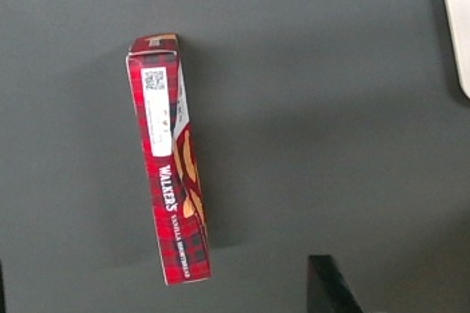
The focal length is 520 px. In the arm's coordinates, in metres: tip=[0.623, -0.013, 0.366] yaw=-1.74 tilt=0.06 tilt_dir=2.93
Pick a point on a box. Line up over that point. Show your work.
Box: pixel (172, 161)
Where the gripper would land: (173, 84)
Offset right in the image ≈ -0.003 m
Offset up in the image ≈ -0.065 m
Image right, in the arm's axes = (cos(yaw), sin(yaw)) = (cos(-1.74), sin(-1.74)) = (-0.168, -0.986)
Image up, in the arm's axes = (-sin(yaw), cos(yaw)) = (0.986, -0.168)
Move = offset right * image right + offset up * image up = -0.003 * (-0.168, -0.986) + (-0.065) * (0.986, -0.168) = (-0.064, 0.014) m
New position = tip + move = (0.623, -0.013) + (-0.064, 0.014) = (0.559, 0.001) m
Length of the move = sqrt((-0.064)^2 + 0.014^2) = 0.066 m
Lined up already (within 0.02 m)? 0.066 >= 0.02, so no
